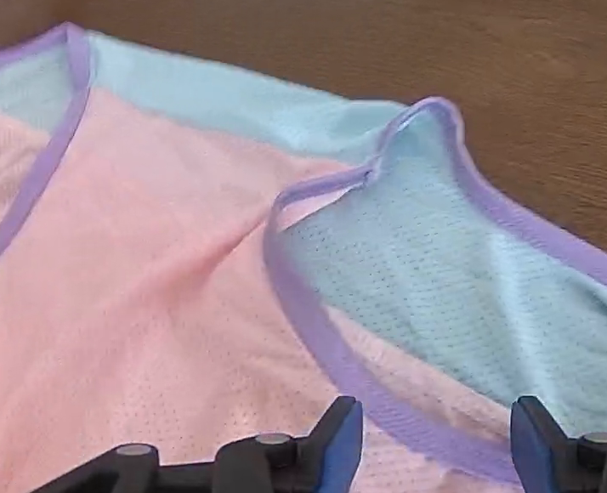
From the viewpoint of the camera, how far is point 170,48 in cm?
33.4

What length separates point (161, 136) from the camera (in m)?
0.278

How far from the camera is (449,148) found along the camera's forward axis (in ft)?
0.767

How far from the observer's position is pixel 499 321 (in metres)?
0.187

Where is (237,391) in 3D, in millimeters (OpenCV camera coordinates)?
(-21, 43, 189)

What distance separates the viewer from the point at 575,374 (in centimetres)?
17.0

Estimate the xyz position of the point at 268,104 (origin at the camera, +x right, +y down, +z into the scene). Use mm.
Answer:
(-17, -62, 274)

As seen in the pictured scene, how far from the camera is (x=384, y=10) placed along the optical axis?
32.1 centimetres

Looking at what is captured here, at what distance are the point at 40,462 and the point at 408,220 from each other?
0.151 meters

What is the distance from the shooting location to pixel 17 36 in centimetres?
39.5

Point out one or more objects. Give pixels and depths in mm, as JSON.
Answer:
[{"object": "purple-edged armhole", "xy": [438, 277], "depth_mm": 202}]

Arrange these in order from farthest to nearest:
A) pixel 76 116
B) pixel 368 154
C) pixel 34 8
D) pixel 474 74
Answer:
1. pixel 34 8
2. pixel 76 116
3. pixel 474 74
4. pixel 368 154

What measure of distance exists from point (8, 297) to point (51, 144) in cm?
8.9

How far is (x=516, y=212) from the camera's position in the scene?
8.23 inches

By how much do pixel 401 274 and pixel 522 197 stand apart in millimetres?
57

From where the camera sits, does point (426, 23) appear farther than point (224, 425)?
Yes

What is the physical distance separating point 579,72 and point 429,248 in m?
0.127

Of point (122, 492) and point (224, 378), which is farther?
point (224, 378)
